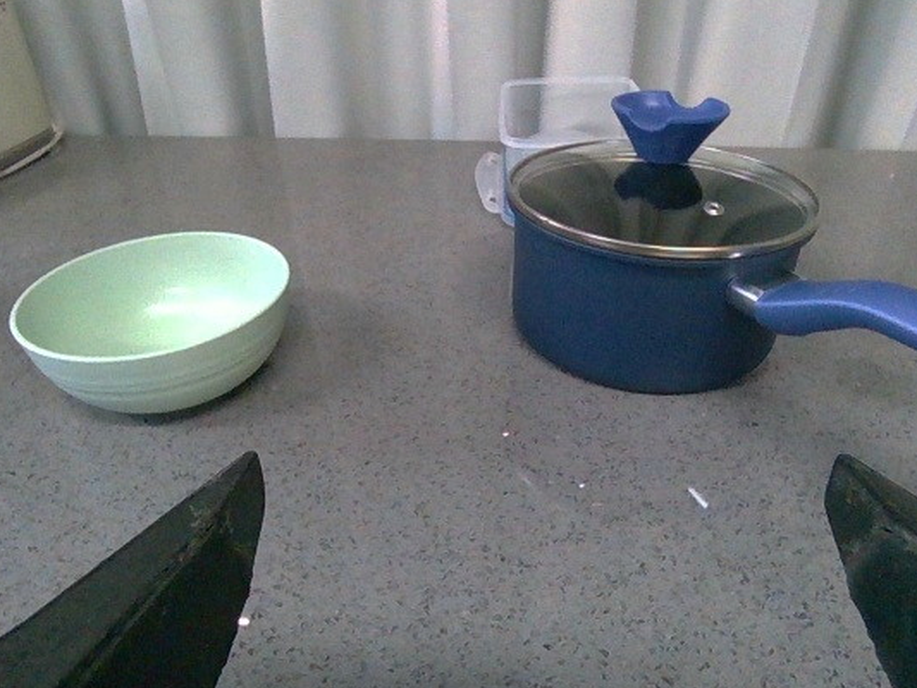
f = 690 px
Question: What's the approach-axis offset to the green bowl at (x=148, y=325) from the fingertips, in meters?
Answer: About 0.271 m, forward only.

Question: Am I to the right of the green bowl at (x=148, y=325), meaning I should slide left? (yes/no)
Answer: Yes.

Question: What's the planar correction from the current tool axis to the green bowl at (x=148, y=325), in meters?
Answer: Move the gripper 0.203 m to the left and 0.137 m down.

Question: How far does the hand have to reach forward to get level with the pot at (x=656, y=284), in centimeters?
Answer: The pot at (x=656, y=284) is 21.8 cm ahead.

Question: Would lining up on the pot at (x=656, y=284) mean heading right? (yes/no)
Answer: Yes.

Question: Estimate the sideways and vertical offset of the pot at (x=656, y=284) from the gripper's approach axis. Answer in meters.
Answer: To center the pot at (x=656, y=284) on the tool axis, the gripper moves 0.078 m to the right and 0.082 m down.

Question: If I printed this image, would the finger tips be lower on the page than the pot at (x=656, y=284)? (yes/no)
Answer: Yes.

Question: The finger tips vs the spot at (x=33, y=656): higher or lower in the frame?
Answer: The finger tips are higher in the frame.

